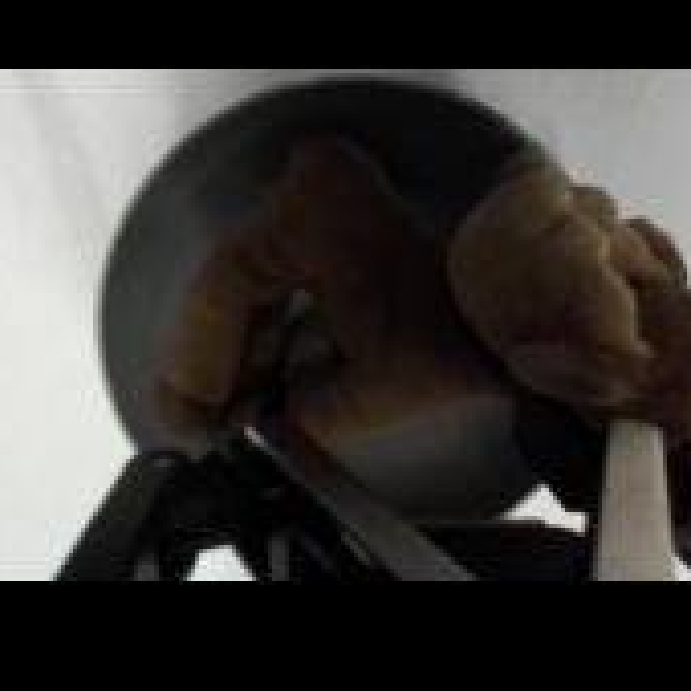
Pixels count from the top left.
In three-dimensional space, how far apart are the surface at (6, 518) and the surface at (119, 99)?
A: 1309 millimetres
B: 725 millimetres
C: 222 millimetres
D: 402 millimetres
C
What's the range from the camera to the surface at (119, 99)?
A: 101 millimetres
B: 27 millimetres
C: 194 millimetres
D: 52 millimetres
C
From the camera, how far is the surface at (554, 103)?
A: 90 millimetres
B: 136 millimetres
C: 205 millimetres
C
